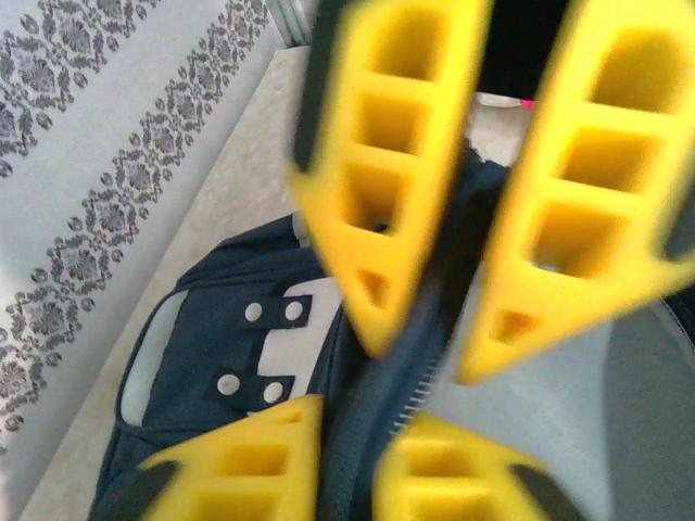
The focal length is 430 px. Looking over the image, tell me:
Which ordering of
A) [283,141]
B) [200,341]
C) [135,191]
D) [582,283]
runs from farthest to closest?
[283,141] → [135,191] → [200,341] → [582,283]

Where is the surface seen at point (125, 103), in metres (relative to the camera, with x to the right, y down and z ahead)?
(-0.234, -0.174, 0.460)

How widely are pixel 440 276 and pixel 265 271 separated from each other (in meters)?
0.285

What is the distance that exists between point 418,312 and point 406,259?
10mm

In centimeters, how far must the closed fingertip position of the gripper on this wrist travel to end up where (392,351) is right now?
3.2

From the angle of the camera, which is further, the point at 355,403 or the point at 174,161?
the point at 174,161

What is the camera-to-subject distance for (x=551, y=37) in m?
0.096

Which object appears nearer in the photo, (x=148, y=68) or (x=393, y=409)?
(x=393, y=409)

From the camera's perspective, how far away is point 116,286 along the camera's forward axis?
0.461 meters

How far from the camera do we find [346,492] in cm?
6.2

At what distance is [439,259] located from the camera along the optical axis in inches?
2.96

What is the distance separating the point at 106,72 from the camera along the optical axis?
43.9 cm

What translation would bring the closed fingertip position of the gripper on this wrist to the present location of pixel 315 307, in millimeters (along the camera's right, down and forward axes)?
(-19, -2, 220)

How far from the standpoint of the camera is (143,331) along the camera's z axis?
0.357 meters

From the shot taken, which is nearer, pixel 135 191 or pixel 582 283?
pixel 582 283

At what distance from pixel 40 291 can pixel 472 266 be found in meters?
0.435

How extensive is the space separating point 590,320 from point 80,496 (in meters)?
0.441

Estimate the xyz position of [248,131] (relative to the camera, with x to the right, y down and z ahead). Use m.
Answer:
(-0.127, -0.182, 0.587)

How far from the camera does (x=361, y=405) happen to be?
2.65 inches

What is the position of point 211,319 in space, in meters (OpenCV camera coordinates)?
(-0.103, 0.045, 0.342)

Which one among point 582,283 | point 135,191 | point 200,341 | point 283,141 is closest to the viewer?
point 582,283

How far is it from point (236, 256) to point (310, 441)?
31.8 cm

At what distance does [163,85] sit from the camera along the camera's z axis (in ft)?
1.653

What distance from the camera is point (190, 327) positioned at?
1.130ft

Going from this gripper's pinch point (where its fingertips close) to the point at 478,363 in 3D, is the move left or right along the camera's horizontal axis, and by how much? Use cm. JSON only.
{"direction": "right", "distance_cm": 2.1}

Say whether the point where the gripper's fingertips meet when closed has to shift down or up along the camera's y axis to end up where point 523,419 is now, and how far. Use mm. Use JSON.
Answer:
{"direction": "down", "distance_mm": 49}

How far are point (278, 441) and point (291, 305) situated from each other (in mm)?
249
